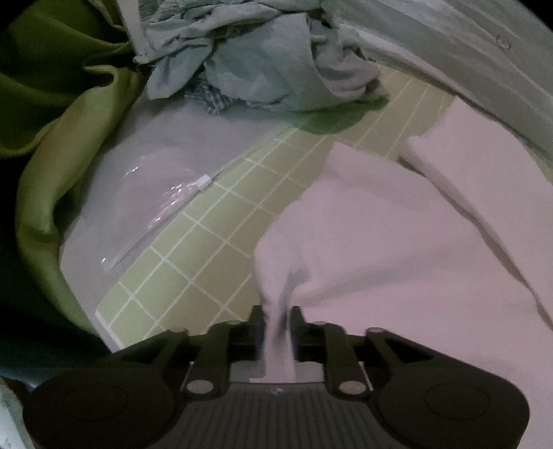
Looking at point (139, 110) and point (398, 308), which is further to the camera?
point (139, 110)

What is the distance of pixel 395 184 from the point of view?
0.734 feet

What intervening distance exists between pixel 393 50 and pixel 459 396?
23.55 inches

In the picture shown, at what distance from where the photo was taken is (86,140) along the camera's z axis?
0.23 metres

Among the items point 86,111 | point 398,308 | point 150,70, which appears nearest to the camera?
point 398,308

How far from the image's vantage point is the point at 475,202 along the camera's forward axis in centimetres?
22.2

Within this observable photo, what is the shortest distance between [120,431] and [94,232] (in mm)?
270

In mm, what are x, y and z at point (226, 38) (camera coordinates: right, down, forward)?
(-63, -266, 238)

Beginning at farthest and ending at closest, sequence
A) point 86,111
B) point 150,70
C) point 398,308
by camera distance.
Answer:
point 150,70
point 86,111
point 398,308

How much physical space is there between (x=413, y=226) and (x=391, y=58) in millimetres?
449

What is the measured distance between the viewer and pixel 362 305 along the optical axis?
0.580ft

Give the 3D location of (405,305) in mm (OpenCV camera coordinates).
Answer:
(99, 43, 177)

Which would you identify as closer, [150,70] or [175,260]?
[175,260]

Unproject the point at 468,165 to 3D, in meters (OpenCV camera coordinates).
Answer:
(0.251, -0.111, 0.256)

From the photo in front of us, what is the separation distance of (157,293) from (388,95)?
42.2 centimetres

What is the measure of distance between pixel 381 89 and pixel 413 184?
19.5cm

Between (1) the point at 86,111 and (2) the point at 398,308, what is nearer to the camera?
(2) the point at 398,308

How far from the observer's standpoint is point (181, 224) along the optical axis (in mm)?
233

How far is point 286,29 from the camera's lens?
0.21m

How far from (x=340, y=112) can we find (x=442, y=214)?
194mm

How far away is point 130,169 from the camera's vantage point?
267mm

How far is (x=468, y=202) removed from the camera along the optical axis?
0.22m

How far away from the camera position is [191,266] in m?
0.21
